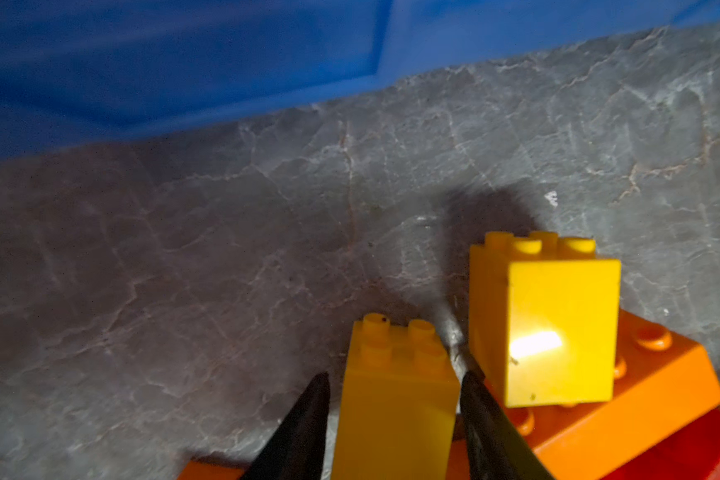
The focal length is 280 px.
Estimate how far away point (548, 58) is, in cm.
10.1
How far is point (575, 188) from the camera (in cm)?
10.6
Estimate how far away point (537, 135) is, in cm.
10.3
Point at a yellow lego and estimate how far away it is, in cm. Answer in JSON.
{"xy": [399, 382], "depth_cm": 7.5}
